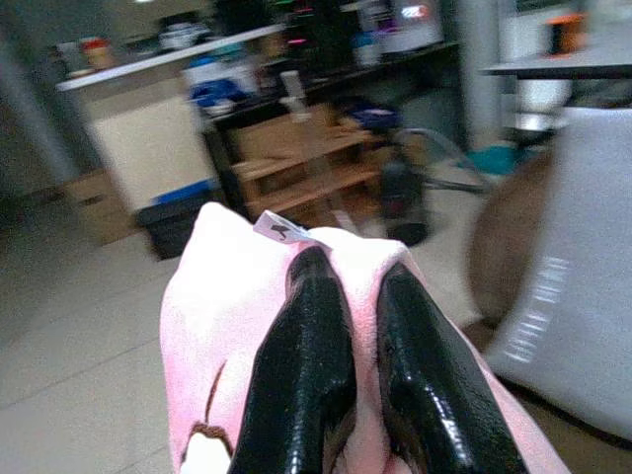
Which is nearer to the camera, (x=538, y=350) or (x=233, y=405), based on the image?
(x=233, y=405)

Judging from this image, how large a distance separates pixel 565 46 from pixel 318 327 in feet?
3.817

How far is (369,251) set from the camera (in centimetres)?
8.7

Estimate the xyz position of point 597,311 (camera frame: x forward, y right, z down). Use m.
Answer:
(0.471, 0.330, 0.091)

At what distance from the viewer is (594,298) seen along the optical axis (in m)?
0.476

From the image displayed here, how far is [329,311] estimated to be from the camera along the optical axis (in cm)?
6.8

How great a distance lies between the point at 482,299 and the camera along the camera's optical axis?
0.680 meters

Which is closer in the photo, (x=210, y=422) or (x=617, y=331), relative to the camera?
(x=210, y=422)

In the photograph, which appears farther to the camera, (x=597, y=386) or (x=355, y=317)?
(x=597, y=386)

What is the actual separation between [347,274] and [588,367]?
1.681 ft

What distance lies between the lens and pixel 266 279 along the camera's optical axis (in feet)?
0.383

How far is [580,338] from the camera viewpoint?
0.478m

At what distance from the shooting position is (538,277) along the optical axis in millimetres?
548

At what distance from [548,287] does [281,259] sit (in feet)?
1.701

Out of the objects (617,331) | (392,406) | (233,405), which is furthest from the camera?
(617,331)

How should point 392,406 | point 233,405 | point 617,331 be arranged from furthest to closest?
1. point 617,331
2. point 233,405
3. point 392,406

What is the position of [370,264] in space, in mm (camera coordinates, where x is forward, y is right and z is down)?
(83, 11, 6)

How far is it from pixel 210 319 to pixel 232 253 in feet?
0.079

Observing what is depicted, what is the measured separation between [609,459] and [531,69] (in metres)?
0.837

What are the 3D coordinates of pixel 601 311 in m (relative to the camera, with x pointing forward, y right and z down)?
(0.467, 0.332, 0.090)

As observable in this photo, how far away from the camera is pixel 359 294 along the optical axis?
0.079 m

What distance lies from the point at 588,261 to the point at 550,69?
62.2cm

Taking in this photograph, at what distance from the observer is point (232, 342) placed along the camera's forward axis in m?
0.113
